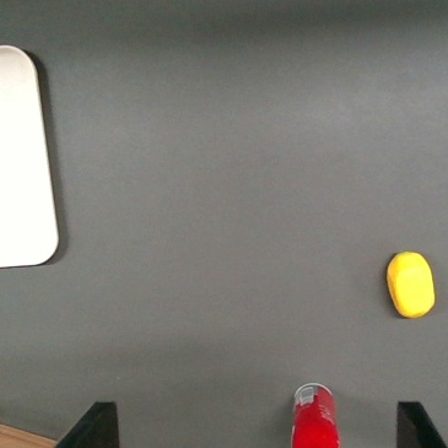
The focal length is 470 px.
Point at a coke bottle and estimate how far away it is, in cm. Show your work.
Location: (316, 437)
Opposite edges: (291, 443), (340, 443)
Apparent span = 340 − 291 = 49 px
Actual span ≈ 5.2 cm
Distance from the camera = focal length × actual span ÷ apparent span = 470 × 5.2 ÷ 49 = 49.9 cm
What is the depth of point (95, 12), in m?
0.573
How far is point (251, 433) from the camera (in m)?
0.627
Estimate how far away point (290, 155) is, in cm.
58.8
